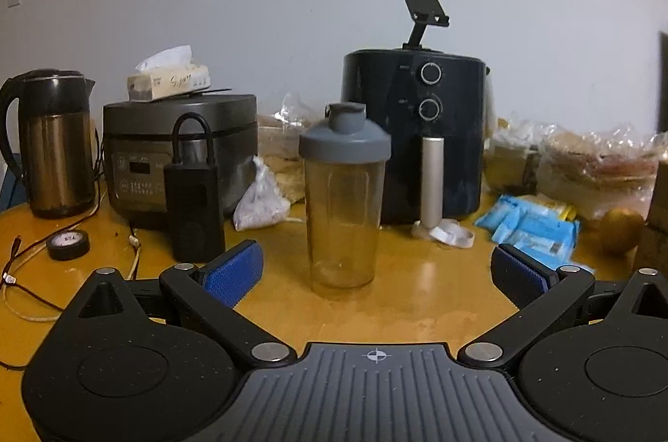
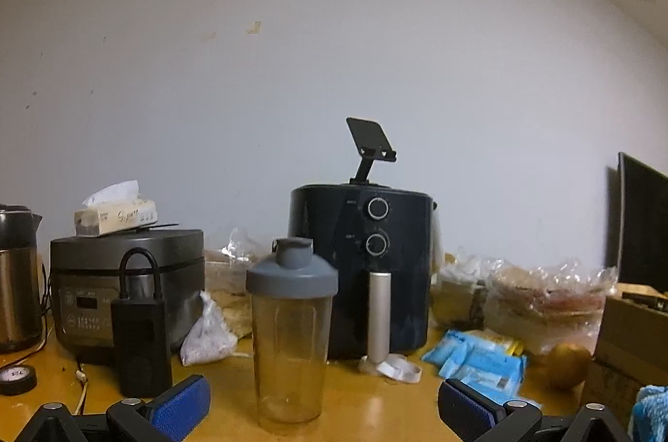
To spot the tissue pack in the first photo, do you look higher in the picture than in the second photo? yes
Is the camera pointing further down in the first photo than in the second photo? yes
